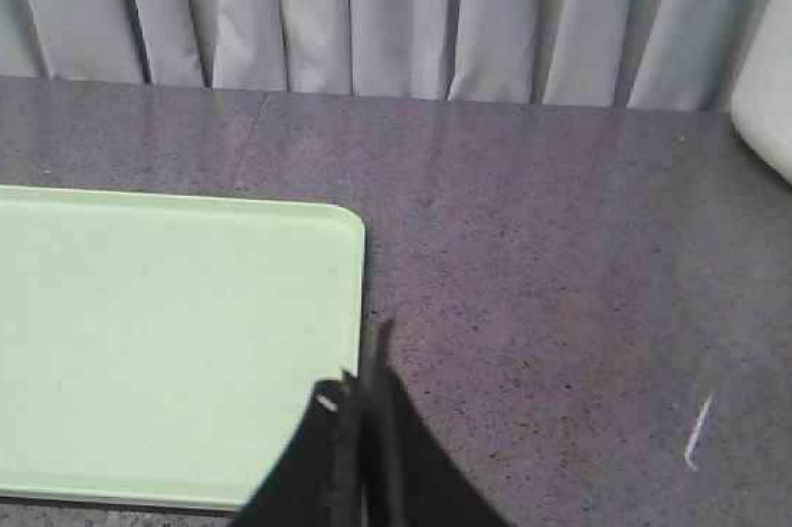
> From the tips of the fingers, how far is it to the green tray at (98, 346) in cm? Roughly is fine. Leave out the unit.
34
